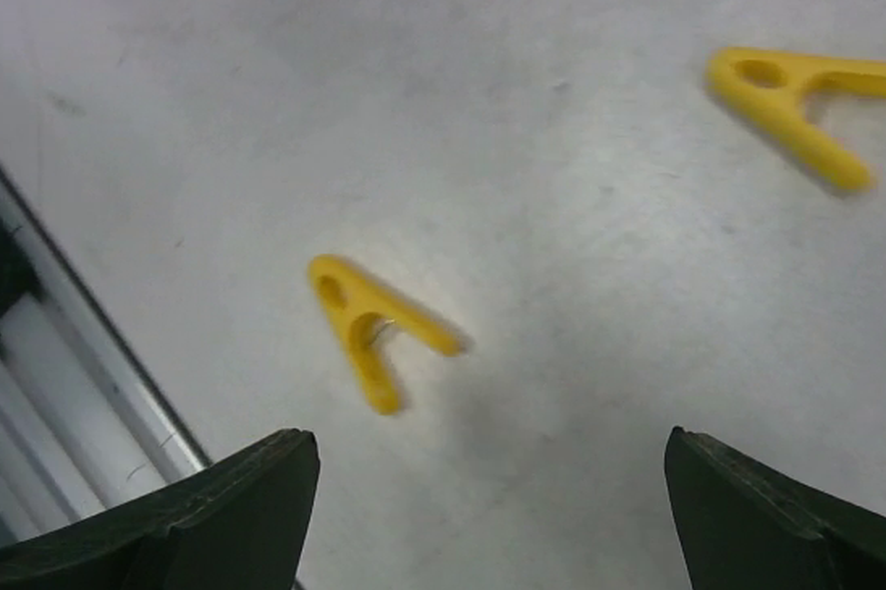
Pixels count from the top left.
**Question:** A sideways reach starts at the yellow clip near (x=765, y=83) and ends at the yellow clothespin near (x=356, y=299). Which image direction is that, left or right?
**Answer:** left

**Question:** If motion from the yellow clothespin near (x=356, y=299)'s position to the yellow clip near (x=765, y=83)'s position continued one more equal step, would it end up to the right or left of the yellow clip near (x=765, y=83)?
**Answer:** right

